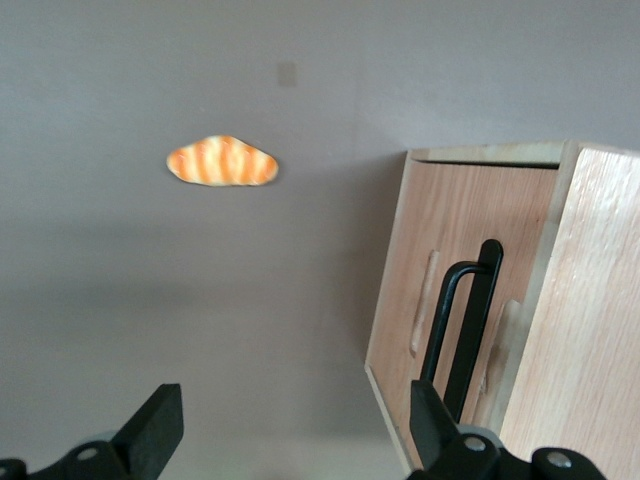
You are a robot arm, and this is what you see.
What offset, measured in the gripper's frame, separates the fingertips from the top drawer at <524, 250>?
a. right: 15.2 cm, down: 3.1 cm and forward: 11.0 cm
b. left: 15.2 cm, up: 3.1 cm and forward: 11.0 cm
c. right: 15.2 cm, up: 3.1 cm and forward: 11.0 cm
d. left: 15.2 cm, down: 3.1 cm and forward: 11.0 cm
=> c.
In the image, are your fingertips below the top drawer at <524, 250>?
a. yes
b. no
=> a.
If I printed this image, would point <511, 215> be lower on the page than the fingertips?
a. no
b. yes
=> a.
